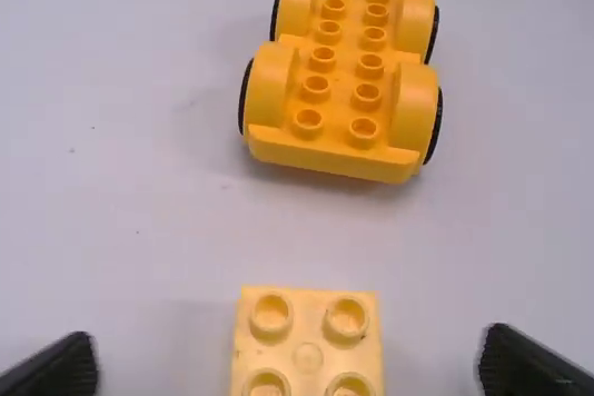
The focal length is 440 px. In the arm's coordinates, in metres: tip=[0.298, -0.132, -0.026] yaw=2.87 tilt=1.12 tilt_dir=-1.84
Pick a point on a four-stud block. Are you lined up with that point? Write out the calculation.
Four-stud block: pixel (306, 370)
Where the gripper would land if lowered vertically: (288, 354)
Error right in the image ~ 0.004 m
Error up in the image ~ -0.005 m
Image right, in the arm's axes = (cos(yaw), sin(yaw)) = (cos(2.87), sin(2.87)) = (-0.963, 0.268)
Image up, in the arm's axes = (-sin(yaw), cos(yaw)) = (-0.268, -0.963)
Move = error right * image right + error up * image up = 0.004 * (-0.963, 0.268) + (-0.005) * (-0.268, -0.963) = (-0.003, 0.006) m
New position = tip + move = (0.298, -0.132) + (-0.003, 0.006) = (0.295, -0.126) m
Distance to move = sqrt((-0.003)**2 + 0.006**2) = 0.007 m
Lined up (within 0.02 m)? 0.007 < 0.02, so yes
